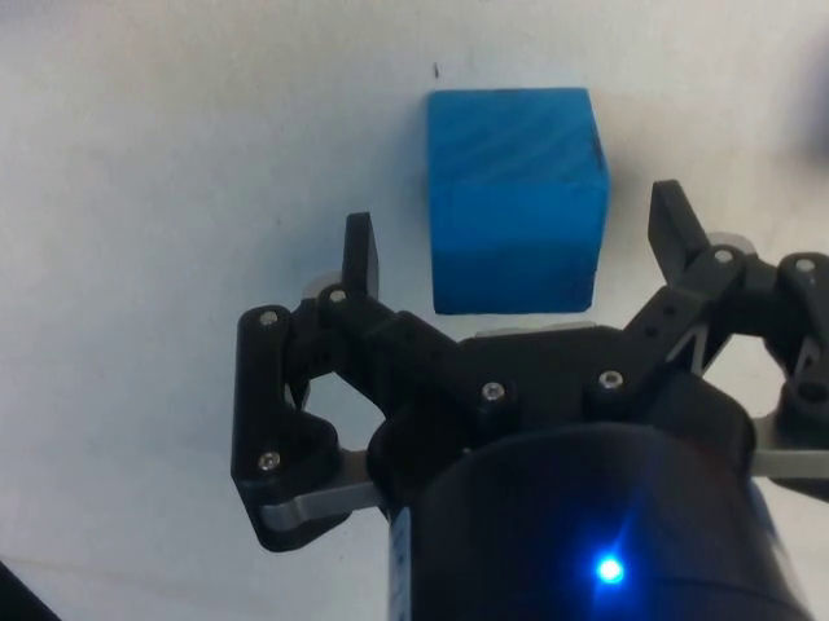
Wider than 4.1 inches? I mean the blue cube. Reply YES or NO.
Answer:
NO
